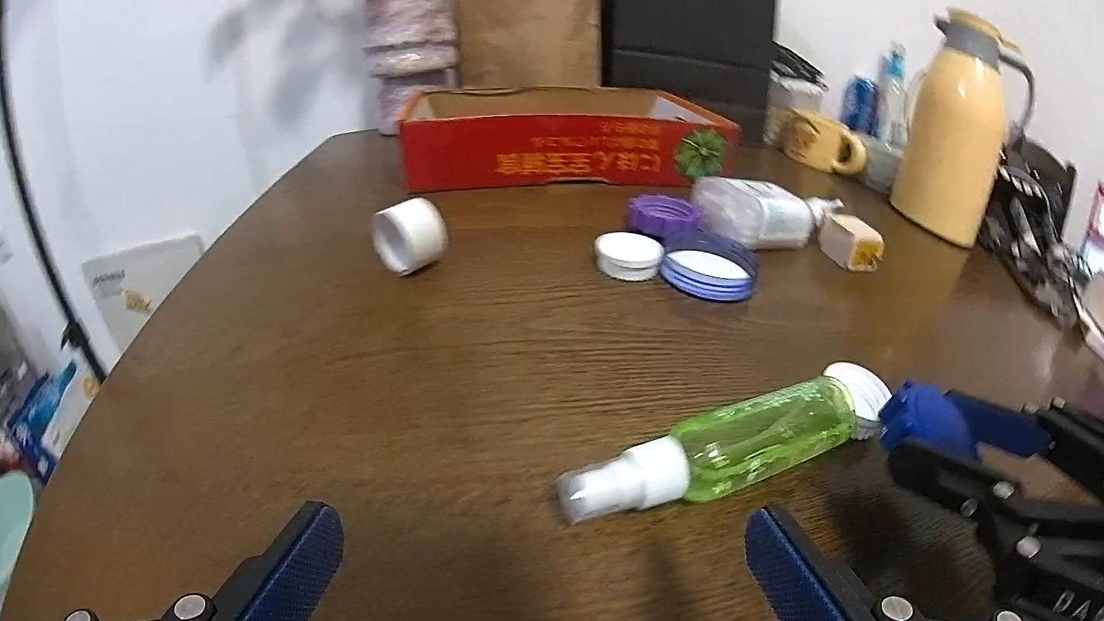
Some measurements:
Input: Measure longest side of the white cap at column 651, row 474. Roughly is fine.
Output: 4 cm
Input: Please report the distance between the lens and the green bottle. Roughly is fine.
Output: 16 cm
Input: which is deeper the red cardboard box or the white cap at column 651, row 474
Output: the red cardboard box
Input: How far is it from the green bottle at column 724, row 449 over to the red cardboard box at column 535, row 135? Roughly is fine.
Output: 33 cm
